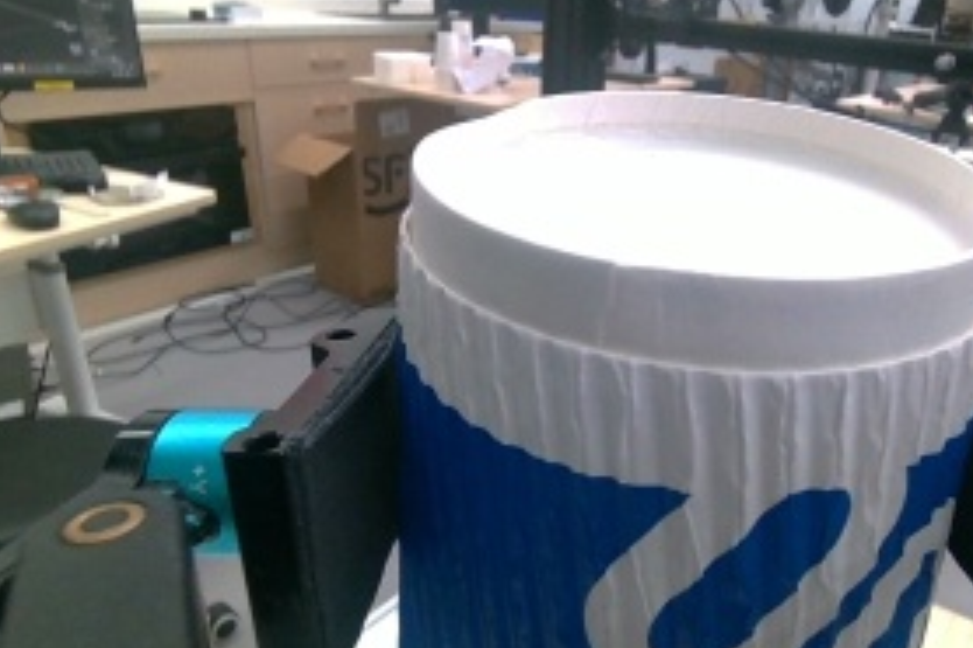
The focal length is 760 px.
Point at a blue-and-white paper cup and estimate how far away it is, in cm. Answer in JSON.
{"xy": [701, 267], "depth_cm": 5.8}
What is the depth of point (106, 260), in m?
2.21
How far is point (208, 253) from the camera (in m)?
2.46
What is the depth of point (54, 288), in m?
1.54
